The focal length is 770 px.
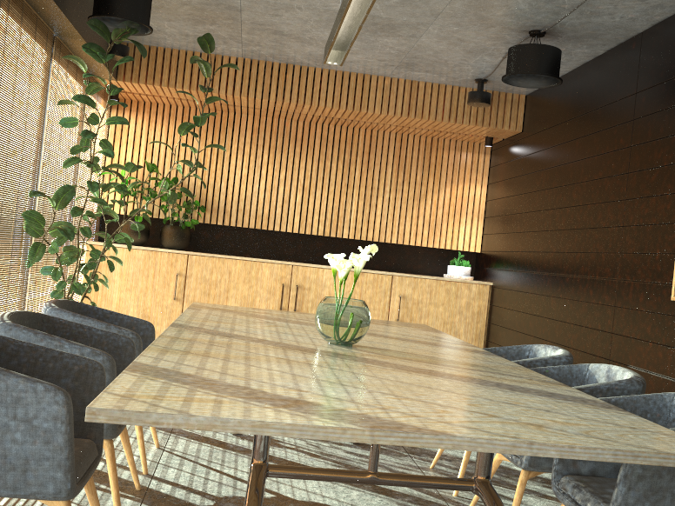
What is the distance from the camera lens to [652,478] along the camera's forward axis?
296 cm

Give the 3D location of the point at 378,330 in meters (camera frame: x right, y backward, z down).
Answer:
(0.27, -5.09, 0.51)

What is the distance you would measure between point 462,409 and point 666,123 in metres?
4.16

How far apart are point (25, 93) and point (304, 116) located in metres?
3.93

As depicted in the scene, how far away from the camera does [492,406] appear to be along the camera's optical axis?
265cm

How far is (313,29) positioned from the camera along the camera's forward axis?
7.26 metres

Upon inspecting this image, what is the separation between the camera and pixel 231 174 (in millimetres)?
9726

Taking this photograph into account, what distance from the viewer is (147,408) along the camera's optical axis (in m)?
2.06

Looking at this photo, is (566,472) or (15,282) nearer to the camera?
(566,472)

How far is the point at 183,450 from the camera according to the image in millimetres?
5119

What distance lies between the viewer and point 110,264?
7120 mm

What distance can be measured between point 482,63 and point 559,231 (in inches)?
73.7

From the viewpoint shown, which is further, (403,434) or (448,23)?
(448,23)

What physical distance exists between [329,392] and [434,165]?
304 inches

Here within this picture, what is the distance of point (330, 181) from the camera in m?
9.87

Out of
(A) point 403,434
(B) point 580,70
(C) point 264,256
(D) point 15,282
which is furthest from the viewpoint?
(C) point 264,256

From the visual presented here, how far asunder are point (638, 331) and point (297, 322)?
270cm

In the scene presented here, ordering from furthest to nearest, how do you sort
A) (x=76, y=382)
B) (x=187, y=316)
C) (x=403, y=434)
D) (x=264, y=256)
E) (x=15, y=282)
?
(x=264, y=256), (x=15, y=282), (x=187, y=316), (x=76, y=382), (x=403, y=434)

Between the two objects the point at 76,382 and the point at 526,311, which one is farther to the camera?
the point at 526,311

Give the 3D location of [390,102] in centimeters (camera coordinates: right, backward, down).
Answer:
(60, -880, -172)

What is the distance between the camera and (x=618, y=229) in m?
6.41

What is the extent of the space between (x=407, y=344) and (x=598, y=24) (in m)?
3.51

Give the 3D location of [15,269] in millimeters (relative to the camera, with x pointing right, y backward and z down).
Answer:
(-2643, -6320, 139)
